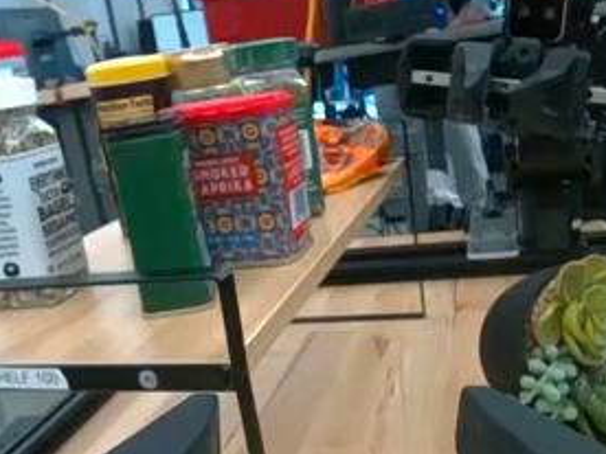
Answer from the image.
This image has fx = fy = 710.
Compute the norm of the vector from pixel 312,216 to pixel 97,369. Measure in cm.
21.0
Pixel 574,23 is how far from the camera, in cm?
55.2
Camera distance of pixel 84,264, in cm?
36.3
distance from camera to pixel 312,216, in cm?
44.2
Pixel 97,369 is how far from the camera, in cm?
25.7
Give me the range from the camera to pixel 545,40. Measure in cm.
55.7
Say the depth of pixel 69,303. Measure in cm.
33.6
